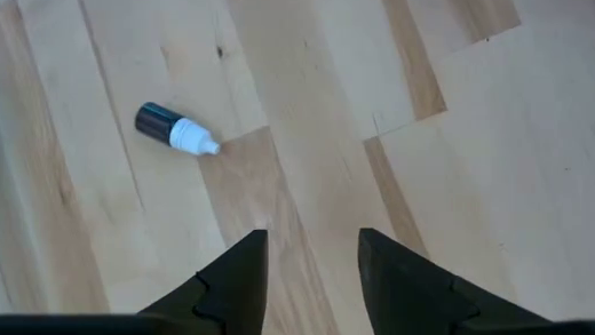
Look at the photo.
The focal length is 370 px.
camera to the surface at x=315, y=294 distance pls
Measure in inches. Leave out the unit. 7.7
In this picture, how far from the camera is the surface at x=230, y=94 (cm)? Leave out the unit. 20.8
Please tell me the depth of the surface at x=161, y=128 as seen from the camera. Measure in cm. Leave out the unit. 19.7
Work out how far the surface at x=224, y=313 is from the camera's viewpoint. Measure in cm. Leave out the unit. 5.9
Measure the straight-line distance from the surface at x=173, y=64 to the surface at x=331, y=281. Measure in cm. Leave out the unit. 15.2
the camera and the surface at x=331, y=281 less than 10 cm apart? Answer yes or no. no
